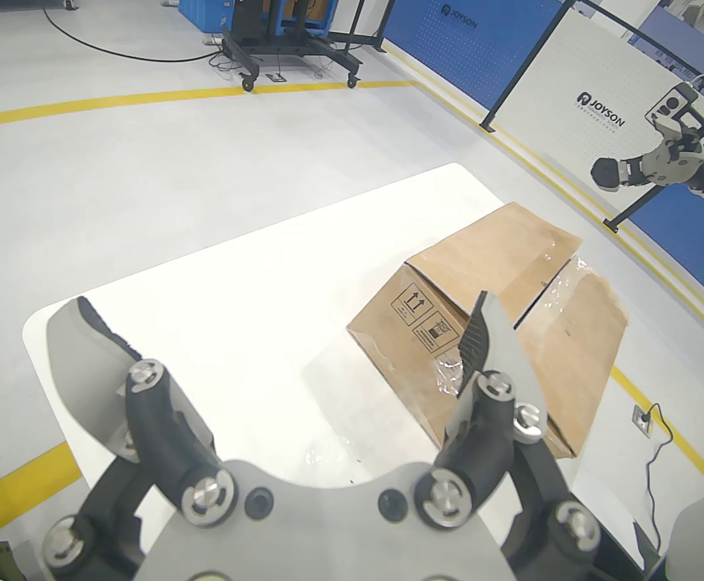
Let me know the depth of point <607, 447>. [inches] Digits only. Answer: 52.4
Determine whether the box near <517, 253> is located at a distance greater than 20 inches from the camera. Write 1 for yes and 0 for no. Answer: 0
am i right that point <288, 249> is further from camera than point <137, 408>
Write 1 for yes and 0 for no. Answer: 1
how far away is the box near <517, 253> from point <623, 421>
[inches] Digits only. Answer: 63.5
